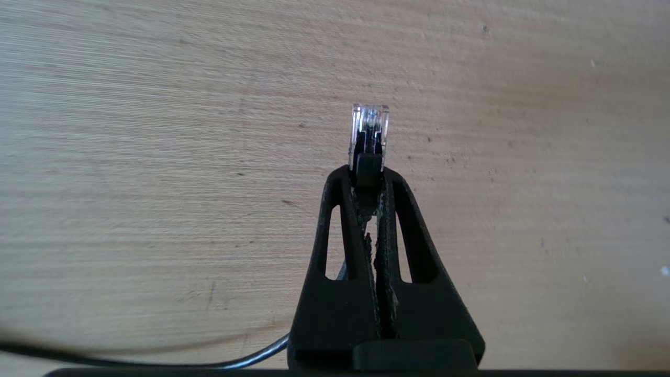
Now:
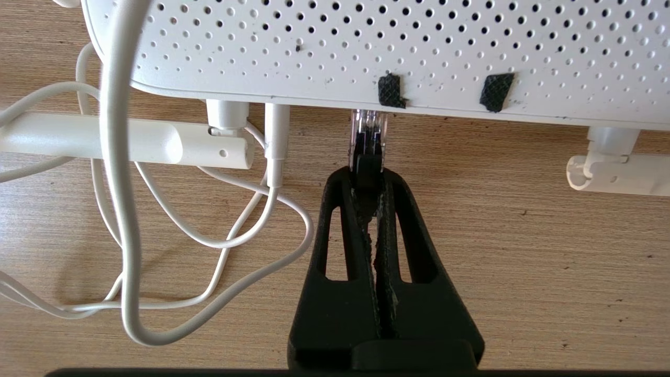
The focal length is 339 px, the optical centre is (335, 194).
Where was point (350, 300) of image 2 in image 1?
on the gripper
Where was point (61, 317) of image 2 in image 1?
out of view
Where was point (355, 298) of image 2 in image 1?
on the gripper
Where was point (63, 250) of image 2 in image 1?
out of view
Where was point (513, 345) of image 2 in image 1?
[446, 76]
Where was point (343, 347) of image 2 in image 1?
on the gripper
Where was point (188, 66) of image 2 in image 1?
out of view
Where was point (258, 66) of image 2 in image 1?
out of view
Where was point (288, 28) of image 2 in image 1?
out of view
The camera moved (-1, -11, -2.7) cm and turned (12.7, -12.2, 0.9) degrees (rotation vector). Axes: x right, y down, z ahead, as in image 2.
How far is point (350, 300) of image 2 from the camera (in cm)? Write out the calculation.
Same point in image 1: it moves with the camera, so can't triangulate
Estimated depth ≈ 8.1 cm
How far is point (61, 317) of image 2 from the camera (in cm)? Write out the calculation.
Same point in image 1: out of view, so can't triangulate
Estimated depth ≈ 18.4 cm
